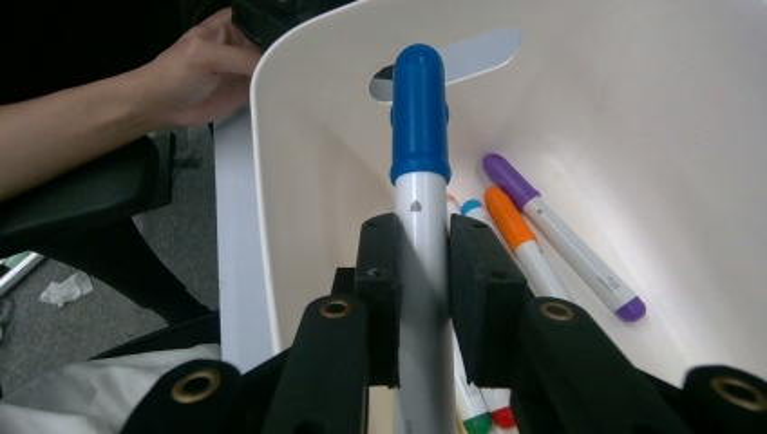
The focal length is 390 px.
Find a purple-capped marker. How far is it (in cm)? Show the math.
Position in the image: (561, 235)
Edge pixels: (484, 157), (638, 317)
Size in the image = √((638 - 484)² + (317 - 157)²) = 222 px
Physical size ≈ 13.2 cm
Distance = focal length × physical size / size in the image = 390 × 13.2 / 222 = 23.2 cm
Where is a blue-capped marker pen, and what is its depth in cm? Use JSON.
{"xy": [418, 143], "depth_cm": 11.5}
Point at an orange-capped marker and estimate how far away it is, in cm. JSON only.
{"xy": [516, 239], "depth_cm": 24.1}
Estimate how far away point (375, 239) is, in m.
0.09
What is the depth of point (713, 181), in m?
0.18
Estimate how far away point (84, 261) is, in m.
0.40
